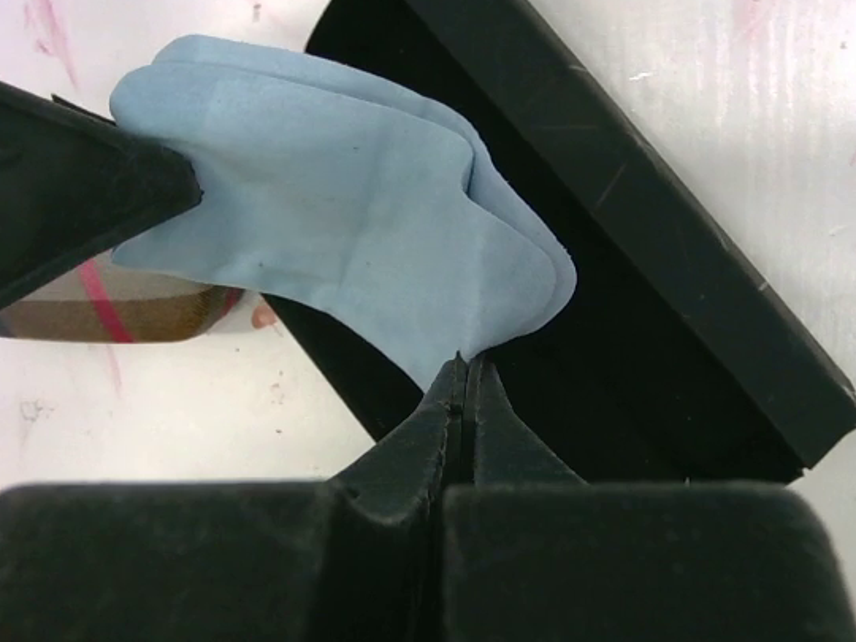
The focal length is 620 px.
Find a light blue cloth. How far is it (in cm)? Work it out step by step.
Position in the image: (357, 202)
Edges: (114, 117), (569, 299)
Size in pixels = sqrt((569 - 114)^2 + (299 - 117)^2) = 490 px
True size ≈ 10.8 cm
Distance from the camera = focal length * true size / size in pixels = 620 * 10.8 / 490 = 13.7 cm
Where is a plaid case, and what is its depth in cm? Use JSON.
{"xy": [100, 301], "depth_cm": 21.6}
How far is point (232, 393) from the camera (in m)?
0.250
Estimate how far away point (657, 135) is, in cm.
16.7
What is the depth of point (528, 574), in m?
0.031
